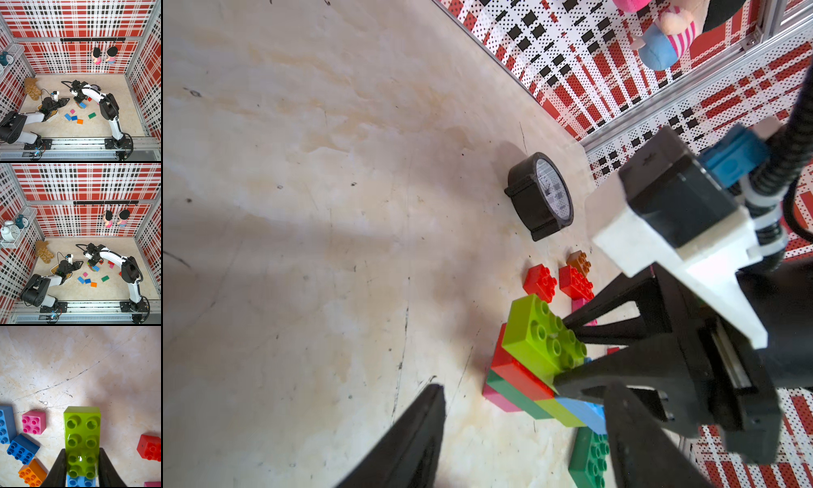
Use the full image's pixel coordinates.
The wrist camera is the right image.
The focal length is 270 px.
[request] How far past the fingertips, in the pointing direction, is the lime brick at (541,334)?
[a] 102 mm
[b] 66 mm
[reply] [b]
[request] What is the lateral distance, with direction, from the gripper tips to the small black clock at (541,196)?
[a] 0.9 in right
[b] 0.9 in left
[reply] [a]
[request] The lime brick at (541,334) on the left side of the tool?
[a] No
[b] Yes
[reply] [a]
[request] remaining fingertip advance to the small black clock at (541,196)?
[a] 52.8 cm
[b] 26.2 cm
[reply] [b]
